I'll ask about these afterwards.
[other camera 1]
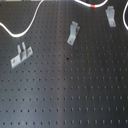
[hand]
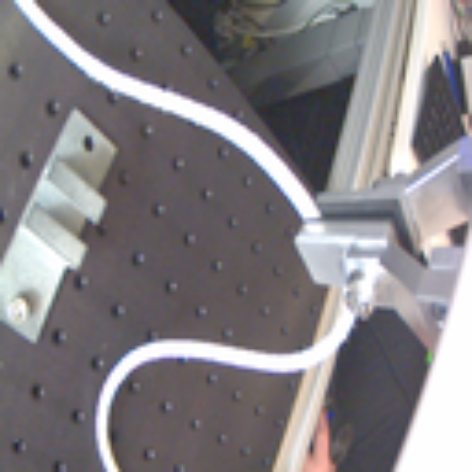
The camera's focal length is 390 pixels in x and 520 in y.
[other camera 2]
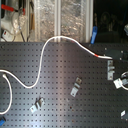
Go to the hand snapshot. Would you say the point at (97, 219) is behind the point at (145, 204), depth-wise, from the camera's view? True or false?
false
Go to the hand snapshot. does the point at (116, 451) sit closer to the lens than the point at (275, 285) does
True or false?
true
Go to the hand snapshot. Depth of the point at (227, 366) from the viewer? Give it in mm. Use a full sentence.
The range from the camera to the point at (227, 366) is 268 mm.
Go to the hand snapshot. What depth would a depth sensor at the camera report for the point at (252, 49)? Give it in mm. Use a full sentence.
The point at (252, 49) lies at roughly 1115 mm from the camera.
